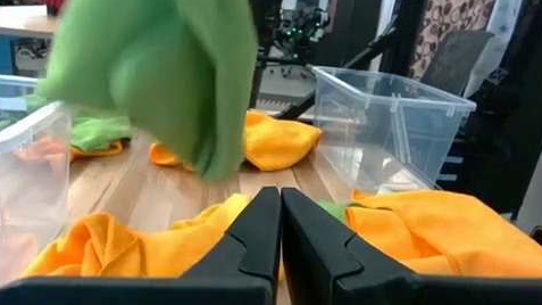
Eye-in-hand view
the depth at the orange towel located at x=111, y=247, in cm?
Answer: Roughly 30.1 cm
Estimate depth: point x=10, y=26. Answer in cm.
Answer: Roughly 129.7 cm
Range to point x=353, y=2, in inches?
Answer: Roughly 157.2 in
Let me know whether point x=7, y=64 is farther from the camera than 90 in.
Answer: No
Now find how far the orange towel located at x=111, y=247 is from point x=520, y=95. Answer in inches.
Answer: Roughly 34.2 in
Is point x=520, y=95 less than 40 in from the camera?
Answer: Yes
